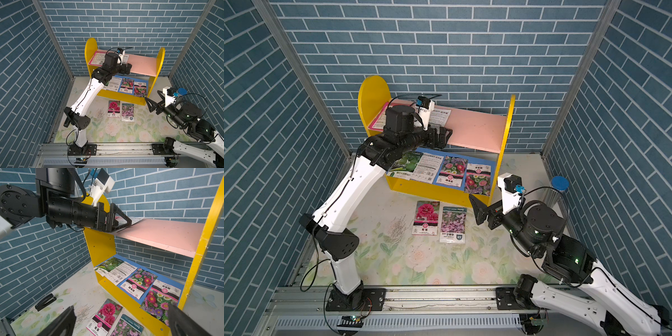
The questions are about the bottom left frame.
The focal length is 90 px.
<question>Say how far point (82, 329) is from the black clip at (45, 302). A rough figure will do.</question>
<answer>Approximately 310 millimetres.</answer>
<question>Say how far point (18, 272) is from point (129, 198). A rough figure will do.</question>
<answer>Approximately 821 millimetres.</answer>
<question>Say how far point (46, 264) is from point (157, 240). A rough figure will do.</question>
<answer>Approximately 784 millimetres.</answer>
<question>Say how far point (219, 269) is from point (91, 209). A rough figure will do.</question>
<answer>Approximately 701 millimetres.</answer>
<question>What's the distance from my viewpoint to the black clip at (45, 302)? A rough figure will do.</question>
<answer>Approximately 610 millimetres.</answer>
